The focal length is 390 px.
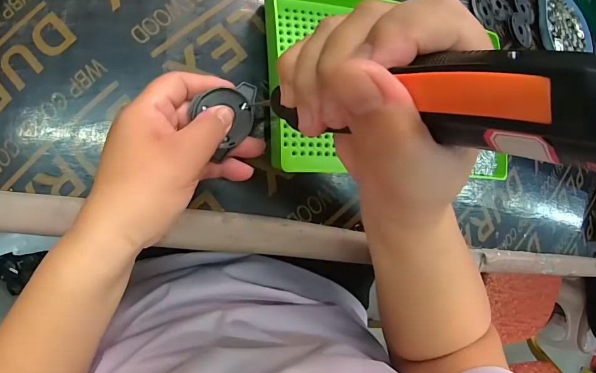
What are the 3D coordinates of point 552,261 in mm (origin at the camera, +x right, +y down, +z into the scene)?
(373, 85, 456)

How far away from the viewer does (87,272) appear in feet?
0.64

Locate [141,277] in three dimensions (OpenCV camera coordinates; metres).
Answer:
(-0.155, 0.091, 0.355)

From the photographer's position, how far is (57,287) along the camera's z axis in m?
0.20

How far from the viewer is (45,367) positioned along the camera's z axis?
0.19m

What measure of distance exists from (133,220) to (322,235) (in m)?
0.17

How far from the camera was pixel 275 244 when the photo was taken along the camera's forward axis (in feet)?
1.01

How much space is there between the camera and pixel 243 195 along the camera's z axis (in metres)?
0.31

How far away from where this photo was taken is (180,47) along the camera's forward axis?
0.28 m

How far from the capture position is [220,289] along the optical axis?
1.046 feet

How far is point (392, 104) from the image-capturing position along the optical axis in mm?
110

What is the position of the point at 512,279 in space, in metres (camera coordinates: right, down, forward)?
(0.564, 0.204, 0.857)

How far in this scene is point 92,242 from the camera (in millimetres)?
197
